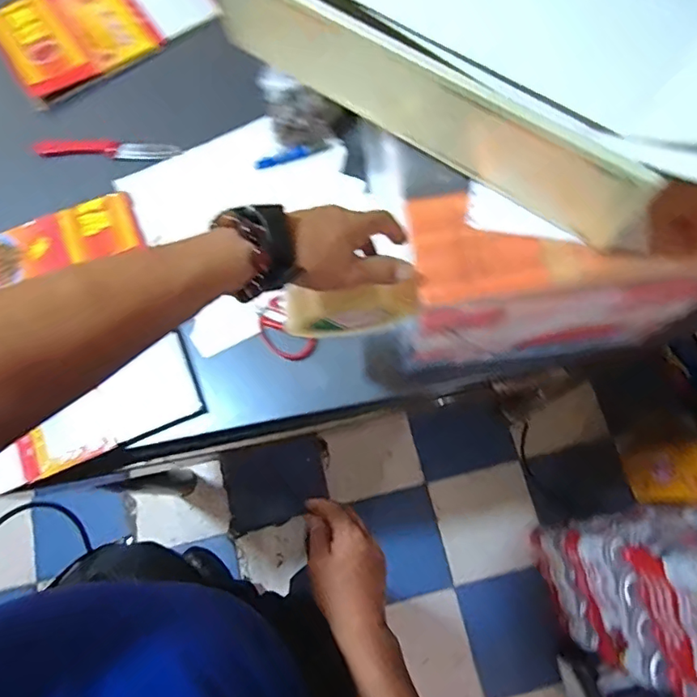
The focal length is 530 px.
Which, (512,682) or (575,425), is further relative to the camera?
(575,425)

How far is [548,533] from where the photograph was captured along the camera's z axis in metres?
1.23

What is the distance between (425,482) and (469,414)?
0.20m

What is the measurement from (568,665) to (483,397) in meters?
0.62

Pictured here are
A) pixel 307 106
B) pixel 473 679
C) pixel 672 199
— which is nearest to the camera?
pixel 672 199

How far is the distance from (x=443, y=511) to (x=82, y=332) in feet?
3.84

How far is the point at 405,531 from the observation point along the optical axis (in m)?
1.33

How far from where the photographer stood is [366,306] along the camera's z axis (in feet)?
1.52

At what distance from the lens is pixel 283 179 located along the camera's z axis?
73.6 centimetres

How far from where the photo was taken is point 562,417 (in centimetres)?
136.2

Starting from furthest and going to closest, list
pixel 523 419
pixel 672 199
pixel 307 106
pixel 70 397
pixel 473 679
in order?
pixel 523 419
pixel 473 679
pixel 307 106
pixel 672 199
pixel 70 397

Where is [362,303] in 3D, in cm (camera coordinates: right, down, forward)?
(1.2, -4.0, 45.9)

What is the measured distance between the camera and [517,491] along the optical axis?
127.2 cm

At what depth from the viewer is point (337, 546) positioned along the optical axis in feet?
1.64

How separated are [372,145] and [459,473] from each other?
89.1 cm

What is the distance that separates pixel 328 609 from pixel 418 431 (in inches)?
36.82

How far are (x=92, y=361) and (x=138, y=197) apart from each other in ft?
1.64

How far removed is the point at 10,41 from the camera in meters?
0.76

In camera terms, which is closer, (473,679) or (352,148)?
(352,148)

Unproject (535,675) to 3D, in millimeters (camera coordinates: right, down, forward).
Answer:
(412, 720, 1174)

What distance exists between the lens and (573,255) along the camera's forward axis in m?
0.45

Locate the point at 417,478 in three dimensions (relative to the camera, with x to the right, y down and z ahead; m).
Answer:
(0.176, 0.332, 1.357)

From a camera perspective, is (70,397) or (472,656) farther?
(472,656)
